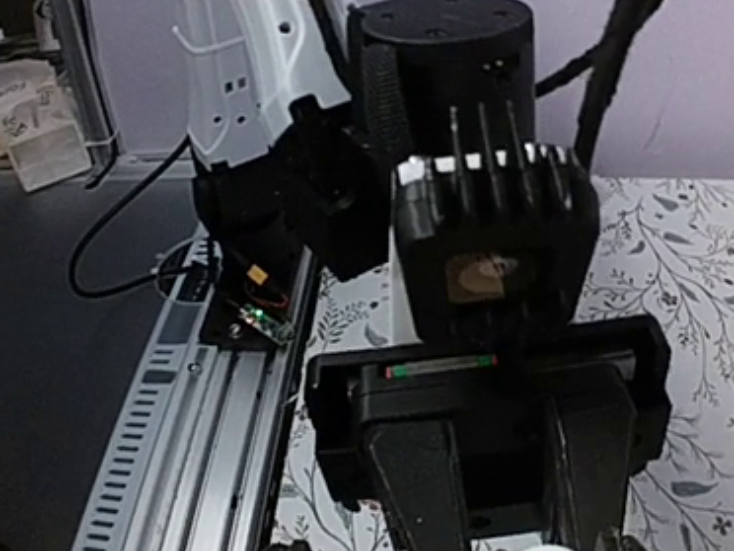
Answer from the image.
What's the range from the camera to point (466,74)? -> 19.3 cm.
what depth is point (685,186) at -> 67.6 cm.
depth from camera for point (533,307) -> 13.3 cm.
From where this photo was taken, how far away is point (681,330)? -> 52.4 cm.
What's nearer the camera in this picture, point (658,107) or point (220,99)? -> Point (220,99).
